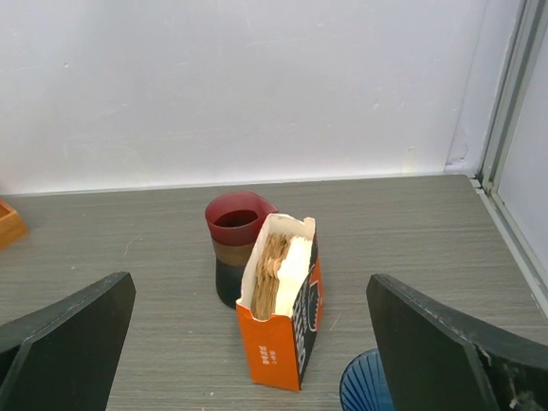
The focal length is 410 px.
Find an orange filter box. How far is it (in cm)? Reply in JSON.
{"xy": [279, 337], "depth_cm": 36.9}
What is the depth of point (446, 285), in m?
0.518
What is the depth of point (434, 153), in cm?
71.8
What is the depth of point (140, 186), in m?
0.814
